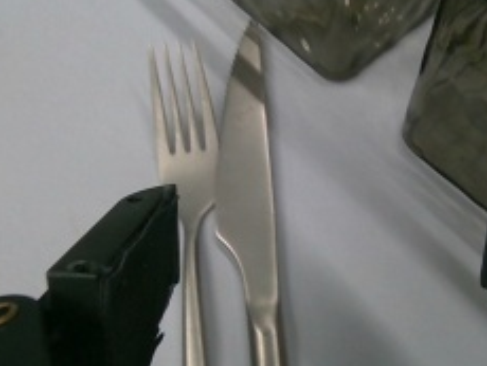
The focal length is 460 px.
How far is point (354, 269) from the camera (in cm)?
15.3
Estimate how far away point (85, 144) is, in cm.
18.1
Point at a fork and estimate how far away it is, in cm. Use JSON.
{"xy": [187, 155], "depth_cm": 17.6}
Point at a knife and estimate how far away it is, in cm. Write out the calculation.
Position in the image: (244, 195)
Endpoints: (219, 232), (274, 227)
Size in pixels = √((274 - 219)² + (232 - 227)²) = 55 px
Actual size ≈ 1.9 cm
Depth = focal length × actual size / size in pixels = 460 × 1.9 / 55 = 15.9 cm
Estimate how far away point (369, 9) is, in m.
0.162
